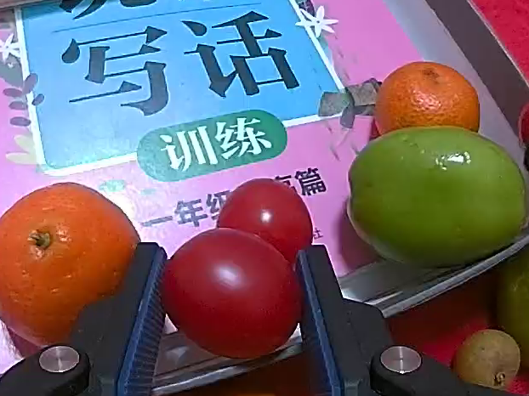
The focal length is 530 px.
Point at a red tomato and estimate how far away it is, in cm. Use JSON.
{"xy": [231, 291], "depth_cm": 10.0}
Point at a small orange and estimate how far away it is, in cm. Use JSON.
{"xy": [425, 98], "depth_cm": 16.6}
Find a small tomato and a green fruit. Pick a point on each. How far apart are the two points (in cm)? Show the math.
Small tomato: pixel (266, 215), depth ~ 13.2 cm
Green fruit: pixel (436, 194), depth ~ 13.2 cm
Gap across the image ~ 4.6 cm
Depth gap = 13.2 - 13.2 = 0.0 cm
Straight-line distance = sqrt(gap across the image**2 + depth gap**2) = sqrt(4.6**2 + 0.0**2) = 4.6 cm
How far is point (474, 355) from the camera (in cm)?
14.2
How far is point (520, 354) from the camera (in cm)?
14.4
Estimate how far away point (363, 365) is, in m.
0.076
